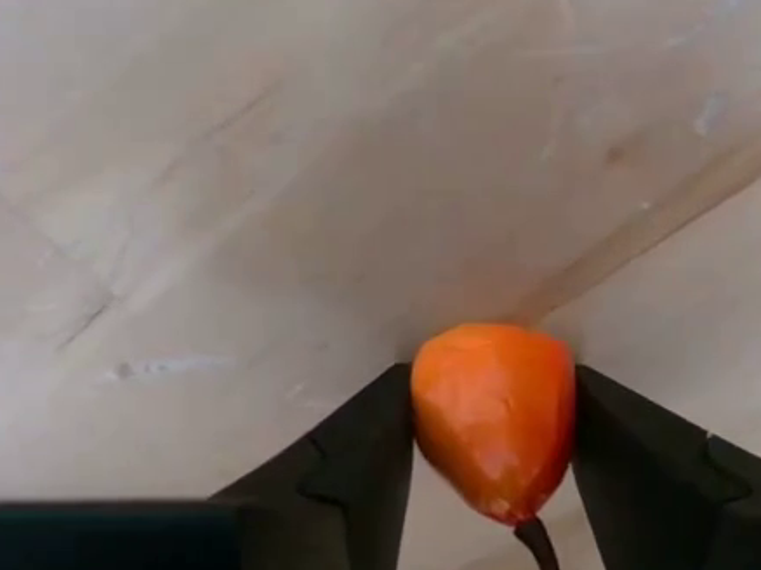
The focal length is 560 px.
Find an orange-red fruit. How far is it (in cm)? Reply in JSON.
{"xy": [492, 417], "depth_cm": 8.5}
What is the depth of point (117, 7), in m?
0.079
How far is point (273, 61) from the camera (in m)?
0.083
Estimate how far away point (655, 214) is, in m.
0.097
